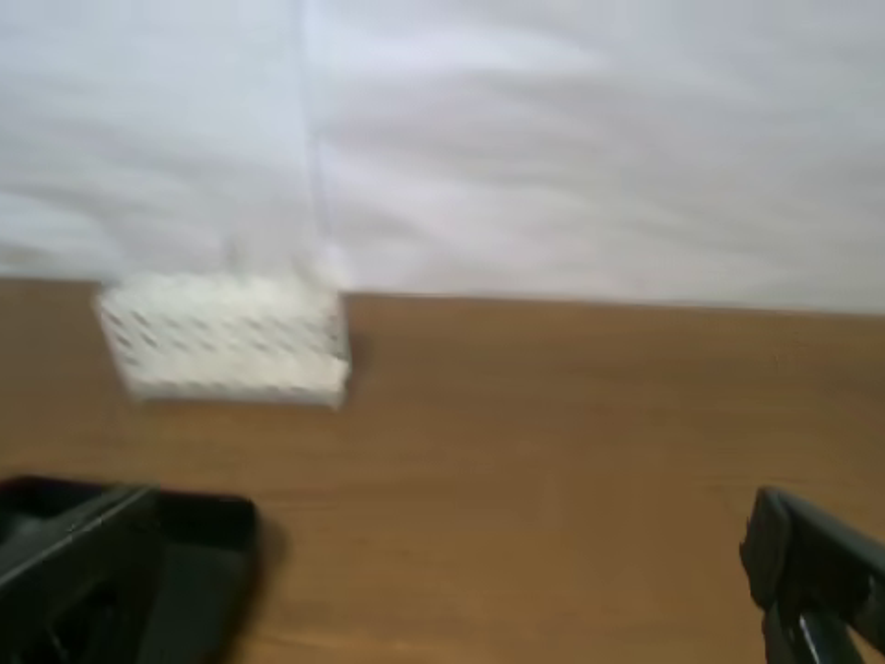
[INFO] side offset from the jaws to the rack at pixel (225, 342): Left: 200 mm
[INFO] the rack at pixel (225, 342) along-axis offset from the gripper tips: 309 mm
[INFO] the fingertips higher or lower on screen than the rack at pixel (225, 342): Lower
